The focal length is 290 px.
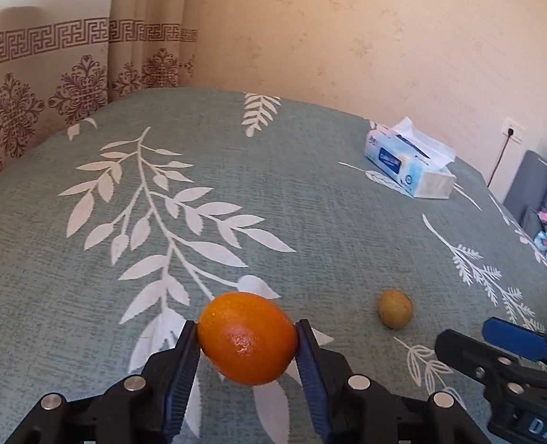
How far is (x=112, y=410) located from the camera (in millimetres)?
53

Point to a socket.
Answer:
(517,129)

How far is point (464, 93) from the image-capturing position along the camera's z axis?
1.007 meters

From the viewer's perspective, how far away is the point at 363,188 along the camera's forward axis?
1.095 ft

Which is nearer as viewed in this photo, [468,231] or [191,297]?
[191,297]

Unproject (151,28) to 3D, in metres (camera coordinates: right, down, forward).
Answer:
(-0.289, -0.504, 0.567)

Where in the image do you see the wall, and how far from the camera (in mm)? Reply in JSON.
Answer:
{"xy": [368, 23], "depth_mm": 887}

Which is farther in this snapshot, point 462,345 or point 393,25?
point 393,25

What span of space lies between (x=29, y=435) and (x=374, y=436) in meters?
0.085

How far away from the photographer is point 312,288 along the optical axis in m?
0.198

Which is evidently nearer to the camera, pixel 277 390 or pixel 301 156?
pixel 277 390

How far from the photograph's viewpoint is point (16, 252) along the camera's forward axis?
0.487ft

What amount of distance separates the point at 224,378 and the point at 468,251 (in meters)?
0.306

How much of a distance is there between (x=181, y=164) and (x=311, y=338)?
0.247 m

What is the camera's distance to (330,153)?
40.6 cm

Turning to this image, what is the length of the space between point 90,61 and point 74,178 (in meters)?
0.306

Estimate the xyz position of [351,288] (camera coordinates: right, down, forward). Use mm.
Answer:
(58, 48, 206)

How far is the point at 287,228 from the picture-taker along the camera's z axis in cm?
24.5

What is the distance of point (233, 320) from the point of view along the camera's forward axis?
0.103 metres
